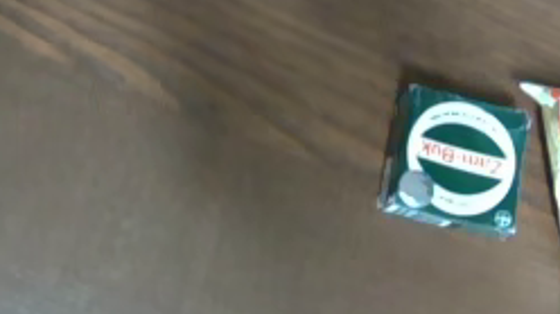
1. Planning a pinch grasp on the green packet at (x=455, y=141): how wide is it, in inches? Digits only.
2.5
2. In this picture, how far from the camera is the green packet at (x=455, y=141), in inches? Digits only.
14.1
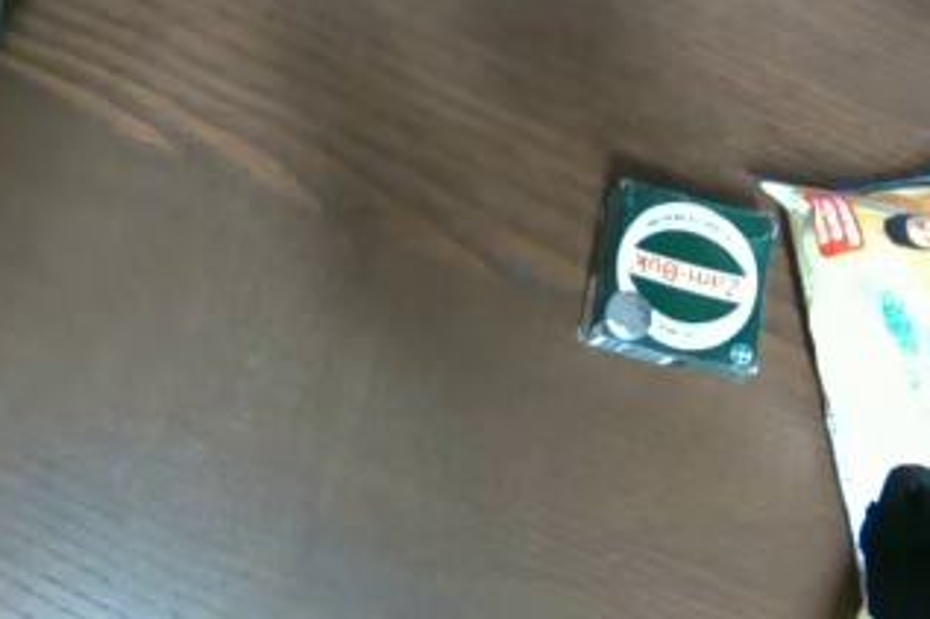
3. In this picture, how far from the camera is the green packet, in inches? Digits only.
14.1
